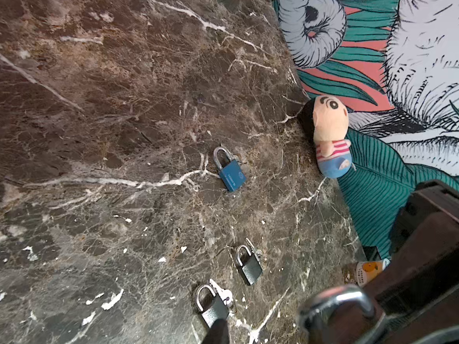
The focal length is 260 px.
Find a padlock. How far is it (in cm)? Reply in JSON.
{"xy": [250, 269], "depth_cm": 37.1}
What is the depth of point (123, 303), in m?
0.255
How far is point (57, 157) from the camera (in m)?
0.246
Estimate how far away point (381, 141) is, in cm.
66.5
